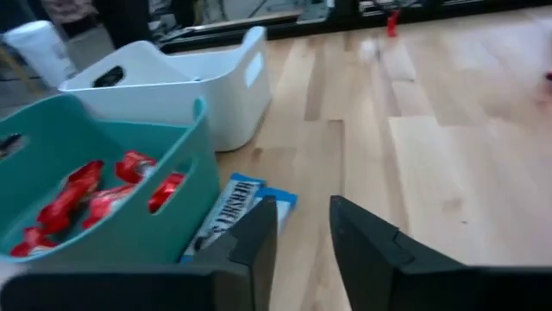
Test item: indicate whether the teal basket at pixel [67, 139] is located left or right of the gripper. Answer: Left.
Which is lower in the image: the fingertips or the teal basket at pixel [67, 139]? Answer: The fingertips.
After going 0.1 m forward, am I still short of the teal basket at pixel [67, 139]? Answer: Yes.
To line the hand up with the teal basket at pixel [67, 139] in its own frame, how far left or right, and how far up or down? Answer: 0.223 m to the left; 0.022 m down.
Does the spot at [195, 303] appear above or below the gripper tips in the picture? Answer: Below.
